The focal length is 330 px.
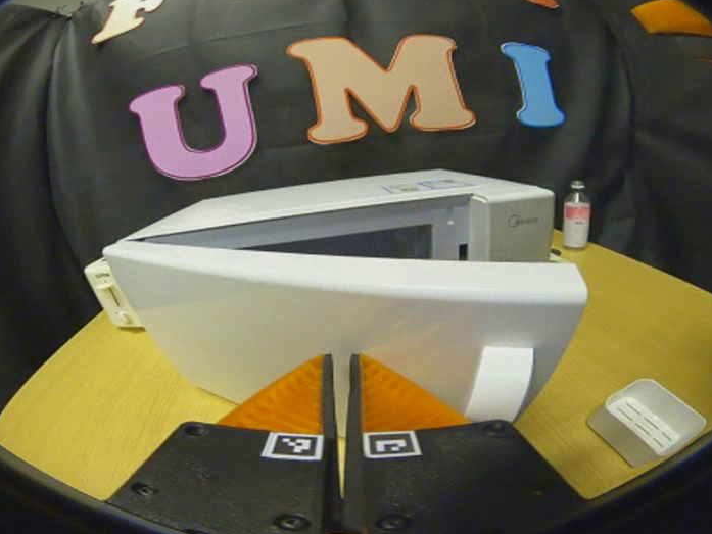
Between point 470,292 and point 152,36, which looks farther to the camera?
point 152,36

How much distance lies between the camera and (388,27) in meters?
0.49

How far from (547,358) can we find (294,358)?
0.14 metres

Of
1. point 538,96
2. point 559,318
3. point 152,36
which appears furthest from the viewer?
point 538,96

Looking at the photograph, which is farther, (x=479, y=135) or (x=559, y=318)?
(x=479, y=135)

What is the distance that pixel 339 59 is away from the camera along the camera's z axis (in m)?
0.52

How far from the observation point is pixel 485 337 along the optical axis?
0.423ft

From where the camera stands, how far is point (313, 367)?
13.4cm

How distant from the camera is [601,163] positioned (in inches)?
26.38

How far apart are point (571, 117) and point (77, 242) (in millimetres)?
1325

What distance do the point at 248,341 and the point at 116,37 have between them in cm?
81.6

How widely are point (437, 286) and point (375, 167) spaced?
56.4cm

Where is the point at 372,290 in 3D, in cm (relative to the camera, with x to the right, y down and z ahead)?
(0.7, 1.1, 13.2)

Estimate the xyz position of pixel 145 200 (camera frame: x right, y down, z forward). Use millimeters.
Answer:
(-468, -159, 601)

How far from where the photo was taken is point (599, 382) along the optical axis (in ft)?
0.88

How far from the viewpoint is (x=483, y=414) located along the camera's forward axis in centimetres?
12.2

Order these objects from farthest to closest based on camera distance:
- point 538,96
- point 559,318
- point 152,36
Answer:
1. point 538,96
2. point 152,36
3. point 559,318

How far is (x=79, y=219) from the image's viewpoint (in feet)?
1.91

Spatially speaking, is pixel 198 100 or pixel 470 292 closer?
pixel 470 292

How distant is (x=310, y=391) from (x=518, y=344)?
0.09 m

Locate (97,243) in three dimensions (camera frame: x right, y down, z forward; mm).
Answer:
(-642, -51, 623)

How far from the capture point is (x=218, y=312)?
18.3cm

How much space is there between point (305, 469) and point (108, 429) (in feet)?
1.27
